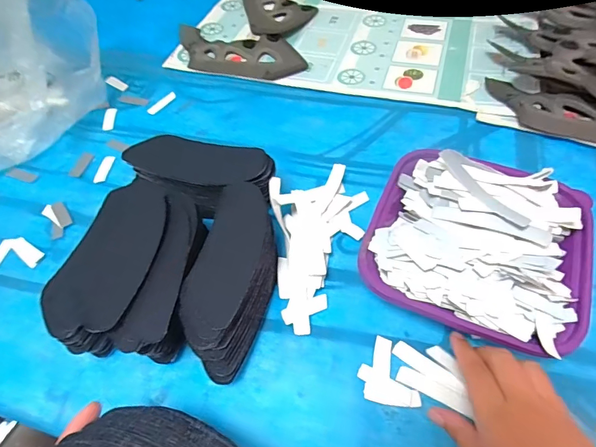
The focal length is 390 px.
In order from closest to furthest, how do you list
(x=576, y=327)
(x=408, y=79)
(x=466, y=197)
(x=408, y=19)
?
1. (x=576, y=327)
2. (x=466, y=197)
3. (x=408, y=79)
4. (x=408, y=19)

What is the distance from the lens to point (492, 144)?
478mm

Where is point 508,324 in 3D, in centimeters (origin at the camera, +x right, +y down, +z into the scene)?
(16.3, 7.8, 30.0)

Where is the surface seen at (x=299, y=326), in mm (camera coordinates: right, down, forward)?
(1, 90, 342)

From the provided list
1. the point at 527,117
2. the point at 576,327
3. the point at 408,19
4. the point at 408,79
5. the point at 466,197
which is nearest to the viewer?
the point at 576,327

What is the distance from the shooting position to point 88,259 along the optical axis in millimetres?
342

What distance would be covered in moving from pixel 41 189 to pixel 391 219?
424 mm

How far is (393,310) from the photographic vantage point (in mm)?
353

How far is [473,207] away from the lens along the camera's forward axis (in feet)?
1.17

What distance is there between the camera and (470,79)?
0.54 m

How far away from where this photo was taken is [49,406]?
32.6cm

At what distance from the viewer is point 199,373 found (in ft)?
1.08

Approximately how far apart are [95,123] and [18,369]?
346 mm

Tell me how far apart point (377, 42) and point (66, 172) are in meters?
0.50

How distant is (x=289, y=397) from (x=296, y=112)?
0.37 m

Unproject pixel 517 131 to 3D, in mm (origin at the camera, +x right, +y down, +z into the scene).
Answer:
(273, -114, 483)

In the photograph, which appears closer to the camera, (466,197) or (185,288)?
(185,288)

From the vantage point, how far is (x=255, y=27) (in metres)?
0.68

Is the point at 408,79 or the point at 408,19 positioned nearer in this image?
the point at 408,79

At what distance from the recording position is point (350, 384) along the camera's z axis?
0.32m

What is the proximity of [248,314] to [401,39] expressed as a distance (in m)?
0.53

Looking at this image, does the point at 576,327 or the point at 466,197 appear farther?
the point at 466,197

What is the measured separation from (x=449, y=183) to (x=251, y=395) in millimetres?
258
